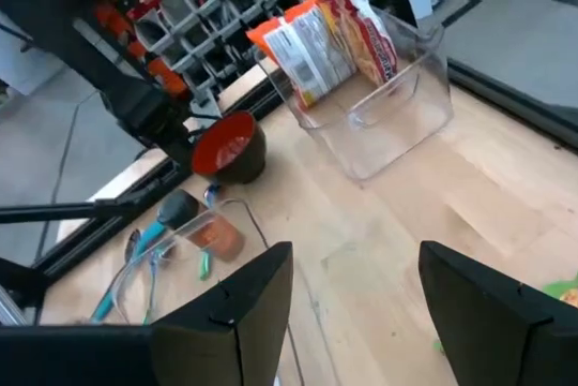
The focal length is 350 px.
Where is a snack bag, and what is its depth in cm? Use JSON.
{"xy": [294, 38], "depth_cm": 46.3}
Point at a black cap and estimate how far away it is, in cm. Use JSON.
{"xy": [181, 207], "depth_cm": 37.6}
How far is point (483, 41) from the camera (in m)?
1.67
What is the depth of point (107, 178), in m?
2.73
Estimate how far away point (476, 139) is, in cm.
36.6
